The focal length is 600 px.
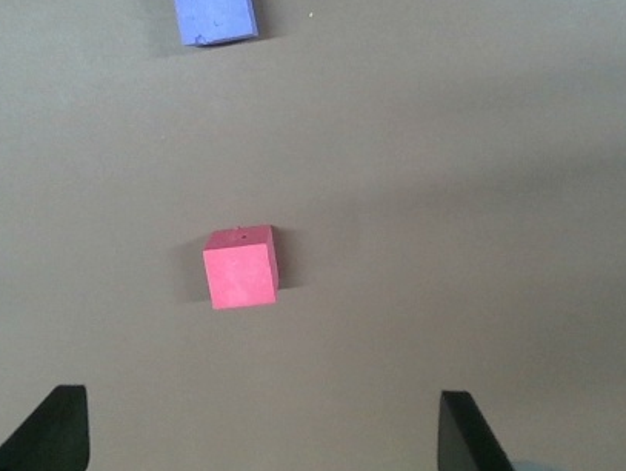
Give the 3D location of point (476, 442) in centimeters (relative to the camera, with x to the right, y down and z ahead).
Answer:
(3.4, 4.3, 12.7)

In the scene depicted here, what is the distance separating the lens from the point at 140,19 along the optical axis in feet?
1.776

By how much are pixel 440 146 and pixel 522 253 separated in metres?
0.141

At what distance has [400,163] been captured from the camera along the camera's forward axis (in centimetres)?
58.5

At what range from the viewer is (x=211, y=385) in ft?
2.143

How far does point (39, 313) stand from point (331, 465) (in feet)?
1.181

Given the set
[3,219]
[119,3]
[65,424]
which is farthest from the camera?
[3,219]

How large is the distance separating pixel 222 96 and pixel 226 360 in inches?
10.99

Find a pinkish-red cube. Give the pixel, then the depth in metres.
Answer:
[240,268], 0.555 metres

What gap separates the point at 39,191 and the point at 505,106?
1.530 ft

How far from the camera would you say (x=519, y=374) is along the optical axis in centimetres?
65.3

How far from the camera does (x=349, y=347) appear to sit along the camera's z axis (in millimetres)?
641

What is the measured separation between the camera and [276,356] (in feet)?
2.112

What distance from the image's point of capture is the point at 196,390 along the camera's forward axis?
25.78 inches

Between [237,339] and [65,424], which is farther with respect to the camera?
[237,339]

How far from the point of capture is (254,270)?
55.6 centimetres

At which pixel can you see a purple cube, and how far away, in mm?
[213,5], 485 mm

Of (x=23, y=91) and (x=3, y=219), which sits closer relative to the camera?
(x=23, y=91)

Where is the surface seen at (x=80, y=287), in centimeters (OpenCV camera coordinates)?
(-24.2, 5.3, 61.8)
